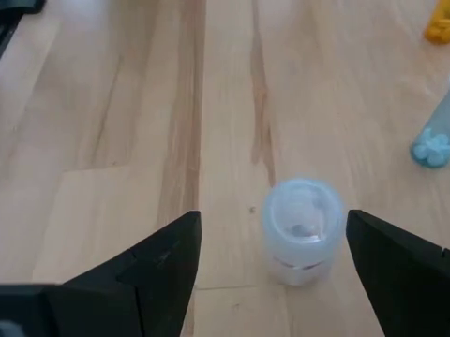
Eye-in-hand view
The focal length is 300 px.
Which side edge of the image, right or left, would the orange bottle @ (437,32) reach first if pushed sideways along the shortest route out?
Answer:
right
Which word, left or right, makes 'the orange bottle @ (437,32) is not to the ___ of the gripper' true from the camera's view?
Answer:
left
